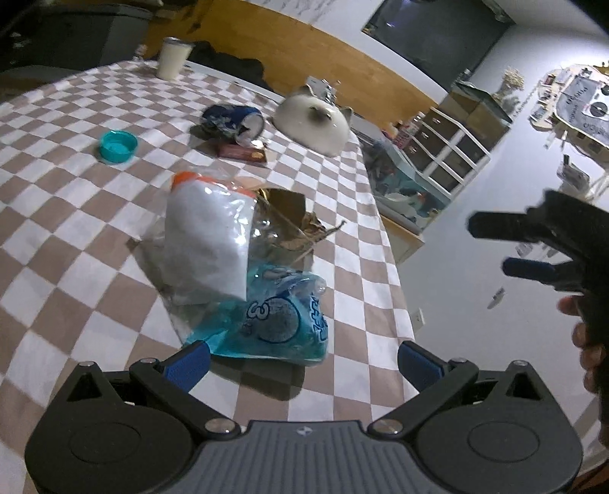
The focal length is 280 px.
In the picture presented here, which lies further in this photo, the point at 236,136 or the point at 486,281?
the point at 486,281

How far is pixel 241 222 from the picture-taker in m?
0.21

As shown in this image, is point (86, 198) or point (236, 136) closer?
point (86, 198)

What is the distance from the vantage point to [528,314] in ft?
2.07

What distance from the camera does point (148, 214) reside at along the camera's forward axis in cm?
23.8

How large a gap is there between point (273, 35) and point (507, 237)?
5.152 feet

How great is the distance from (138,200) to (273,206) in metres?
0.14

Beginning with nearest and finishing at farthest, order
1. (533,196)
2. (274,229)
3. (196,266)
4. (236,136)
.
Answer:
(196,266), (274,229), (236,136), (533,196)

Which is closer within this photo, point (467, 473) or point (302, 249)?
point (467, 473)

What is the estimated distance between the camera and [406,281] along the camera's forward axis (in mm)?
1262

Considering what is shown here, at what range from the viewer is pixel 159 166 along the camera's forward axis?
0.29 metres

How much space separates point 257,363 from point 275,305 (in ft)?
0.17

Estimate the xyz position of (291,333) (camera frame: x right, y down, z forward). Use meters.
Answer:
(-0.008, 0.036, 0.181)

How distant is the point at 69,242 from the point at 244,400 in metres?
0.19

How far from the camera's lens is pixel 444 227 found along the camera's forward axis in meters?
1.13

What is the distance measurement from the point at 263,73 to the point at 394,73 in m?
0.71

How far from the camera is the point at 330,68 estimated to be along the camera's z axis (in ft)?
3.94

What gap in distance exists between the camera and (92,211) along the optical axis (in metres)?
0.20

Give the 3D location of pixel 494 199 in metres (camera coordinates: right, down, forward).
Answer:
(0.739, -0.303, 0.893)

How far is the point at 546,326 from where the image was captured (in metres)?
0.56

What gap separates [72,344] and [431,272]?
120.6cm

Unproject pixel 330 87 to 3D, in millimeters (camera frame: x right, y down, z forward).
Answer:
(56, -409, 512)

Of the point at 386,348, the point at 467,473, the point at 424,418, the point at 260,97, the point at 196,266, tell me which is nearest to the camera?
the point at 467,473
